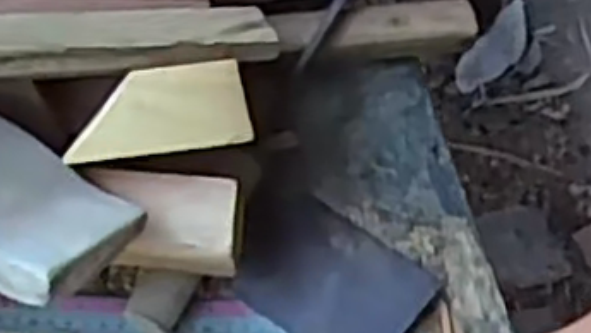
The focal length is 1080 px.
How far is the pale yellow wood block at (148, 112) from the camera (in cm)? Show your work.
Edges: (64, 153), (254, 130)
Actual span ~ 10.2 cm
Span in the image = sqrt((254 - 64)**2 + (153 - 130)**2) = 191 px
Distance = focal length * actual span / span in the image = 1080 * 10.2 / 191 = 57.7 cm
